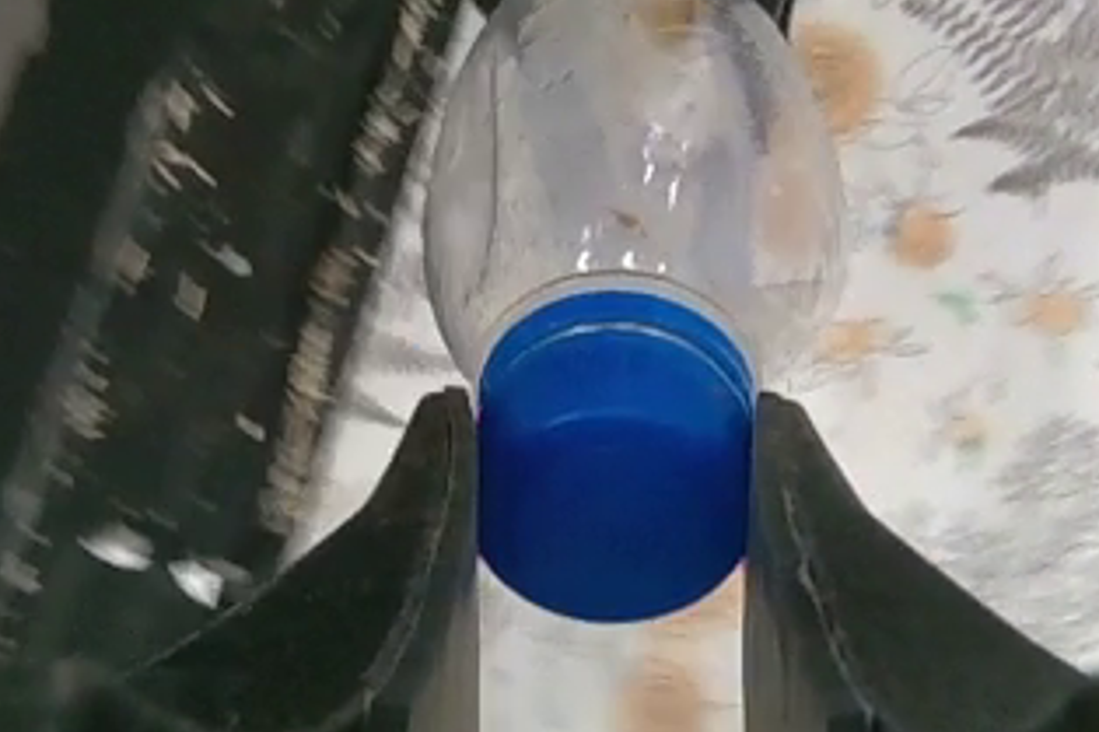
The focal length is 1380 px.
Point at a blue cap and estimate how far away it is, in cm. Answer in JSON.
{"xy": [617, 394], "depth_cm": 13.5}
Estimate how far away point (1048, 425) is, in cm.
38.3
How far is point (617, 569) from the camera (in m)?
0.14
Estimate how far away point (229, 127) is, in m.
0.44
